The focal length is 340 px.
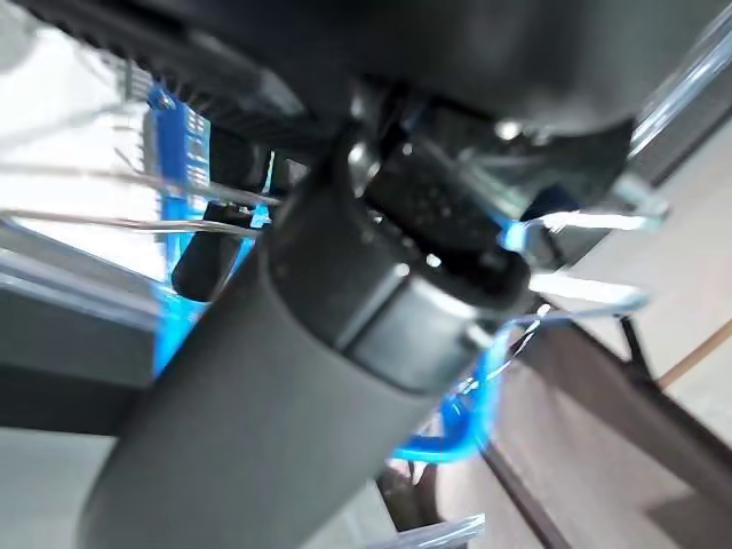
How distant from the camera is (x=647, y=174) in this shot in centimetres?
92.8

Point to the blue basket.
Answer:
[172,148]

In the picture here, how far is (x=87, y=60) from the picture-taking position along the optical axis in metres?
0.446

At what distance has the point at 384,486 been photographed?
1.330m

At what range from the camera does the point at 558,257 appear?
3.351ft

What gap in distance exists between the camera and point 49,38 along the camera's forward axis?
41.5 cm

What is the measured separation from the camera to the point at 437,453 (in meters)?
0.267
